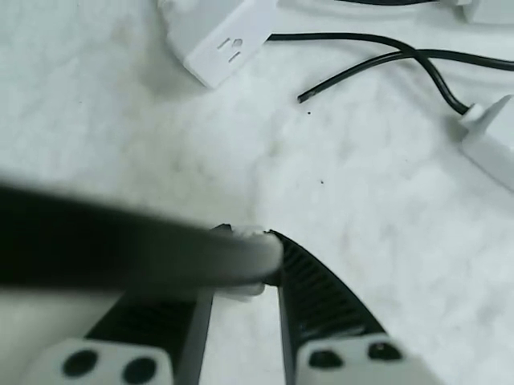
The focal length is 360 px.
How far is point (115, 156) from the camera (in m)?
0.18
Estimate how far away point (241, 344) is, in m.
0.16
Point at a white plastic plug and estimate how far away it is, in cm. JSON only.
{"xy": [213, 35], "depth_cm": 15.7}
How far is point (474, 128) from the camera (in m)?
0.16
